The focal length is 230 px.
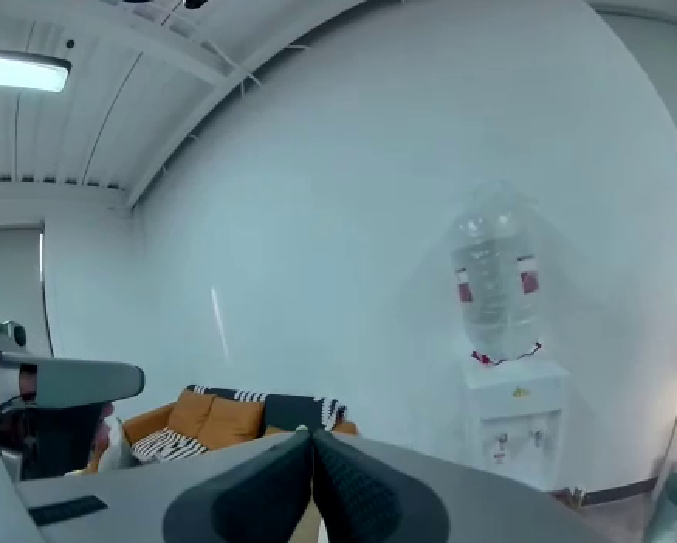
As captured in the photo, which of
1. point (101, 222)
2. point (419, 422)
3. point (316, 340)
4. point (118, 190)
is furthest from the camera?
point (118, 190)

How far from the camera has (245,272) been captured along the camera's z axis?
139.2cm

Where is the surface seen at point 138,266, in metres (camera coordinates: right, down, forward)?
(-2.230, -0.158, 2.119)

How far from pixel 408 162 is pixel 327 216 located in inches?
17.13

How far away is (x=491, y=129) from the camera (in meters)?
0.826

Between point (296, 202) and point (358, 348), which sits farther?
point (296, 202)

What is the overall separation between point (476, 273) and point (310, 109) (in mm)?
1204

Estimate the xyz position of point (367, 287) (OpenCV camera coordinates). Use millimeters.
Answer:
(131, 70, 1038)

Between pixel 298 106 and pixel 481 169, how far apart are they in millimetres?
1040

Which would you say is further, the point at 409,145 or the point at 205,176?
the point at 205,176

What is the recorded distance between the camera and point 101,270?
175.4 cm

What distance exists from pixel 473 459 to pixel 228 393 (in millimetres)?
1512

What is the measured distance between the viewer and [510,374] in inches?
21.64

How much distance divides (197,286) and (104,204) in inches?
72.54

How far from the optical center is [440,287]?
899mm

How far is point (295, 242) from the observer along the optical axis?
122.9 cm

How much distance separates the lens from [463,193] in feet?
2.868

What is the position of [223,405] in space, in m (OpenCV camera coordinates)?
(-0.762, 0.877, 1.270)

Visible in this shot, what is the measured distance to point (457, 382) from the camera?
83.4 cm

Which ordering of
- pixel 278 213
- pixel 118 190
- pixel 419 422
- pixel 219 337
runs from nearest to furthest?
pixel 419 422 < pixel 278 213 < pixel 219 337 < pixel 118 190

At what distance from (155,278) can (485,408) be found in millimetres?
2762

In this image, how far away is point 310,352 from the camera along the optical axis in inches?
45.67

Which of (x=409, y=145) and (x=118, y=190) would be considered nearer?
(x=409, y=145)
